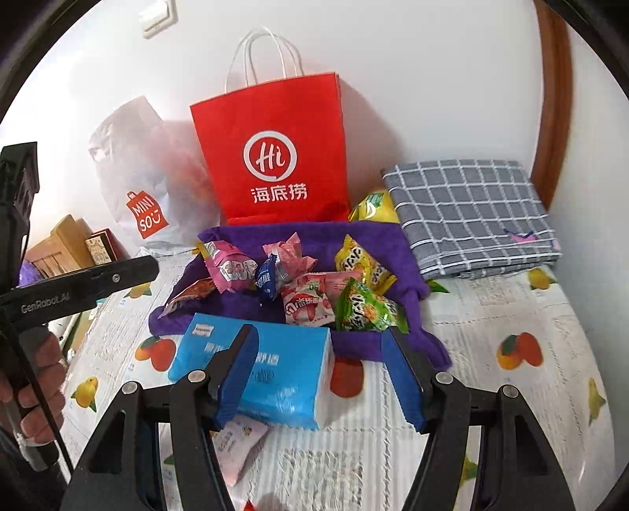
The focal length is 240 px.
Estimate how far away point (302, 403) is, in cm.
16.6
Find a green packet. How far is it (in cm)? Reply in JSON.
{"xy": [361, 309], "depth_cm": 24.1}
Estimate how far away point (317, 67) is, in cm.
31.0
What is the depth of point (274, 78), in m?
0.32
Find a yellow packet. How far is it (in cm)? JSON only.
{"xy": [352, 256], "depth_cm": 29.3}
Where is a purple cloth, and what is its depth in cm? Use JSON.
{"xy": [385, 242], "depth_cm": 35.7}
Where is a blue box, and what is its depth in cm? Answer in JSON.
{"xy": [287, 389], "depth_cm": 17.5}
